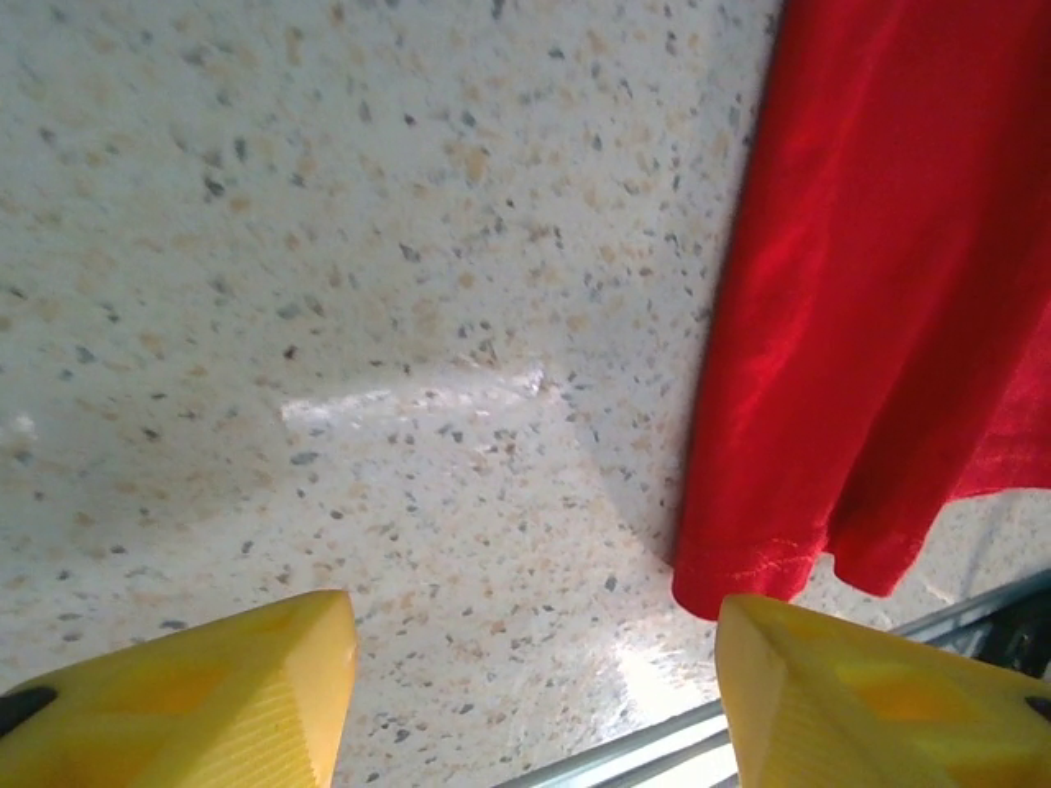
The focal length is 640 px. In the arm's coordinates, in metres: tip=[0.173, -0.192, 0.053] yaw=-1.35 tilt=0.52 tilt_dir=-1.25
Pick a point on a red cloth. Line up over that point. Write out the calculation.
Red cloth: at (877, 373)
Spot straight below the gripper: (426, 486)
Gap right in the picture ≈ 0.129 m
Gap up in the picture ≈ 0.001 m
Picture right, in the arm's axes = (cos(yaw), sin(yaw)) = (cos(-1.35), sin(-1.35)) = (0.219, -0.976)
Picture up, in the arm's axes = (-sin(yaw), cos(yaw)) = (0.976, 0.219)
Move = gap right × picture right + gap up × picture up = 0.129 × (0.219, -0.976) + 0.001 × (0.976, 0.219) = (0.029, -0.126) m
New position = tip + move = (0.173, -0.192) + (0.029, -0.126) = (0.202, -0.318) m
Length of the move = √(0.029² + (-0.126)²) = 0.129 m
Lined up to begin with (within 0.02 m)? 0.129 ≥ 0.02, so no
